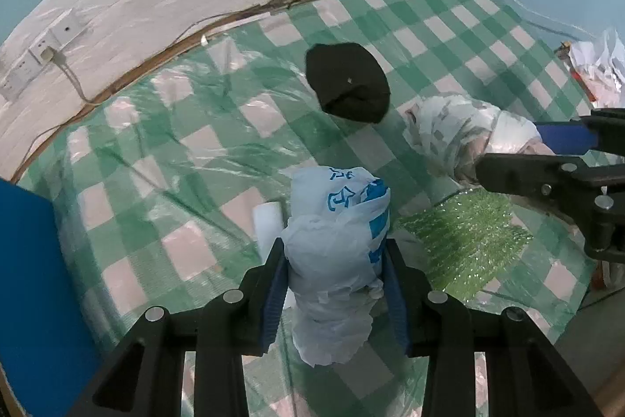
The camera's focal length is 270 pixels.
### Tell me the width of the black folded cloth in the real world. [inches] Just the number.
2.4

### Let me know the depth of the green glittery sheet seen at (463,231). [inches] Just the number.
7.4

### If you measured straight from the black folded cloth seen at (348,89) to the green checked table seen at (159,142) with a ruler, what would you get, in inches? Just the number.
6.1

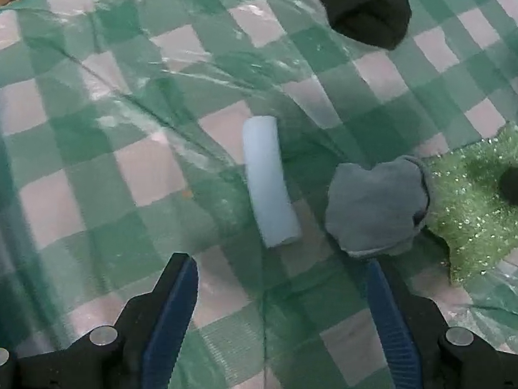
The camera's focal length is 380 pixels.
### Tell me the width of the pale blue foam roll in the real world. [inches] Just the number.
0.8

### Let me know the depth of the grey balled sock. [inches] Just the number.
6.9

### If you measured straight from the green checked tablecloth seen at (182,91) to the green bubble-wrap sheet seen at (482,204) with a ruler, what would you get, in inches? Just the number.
7.7

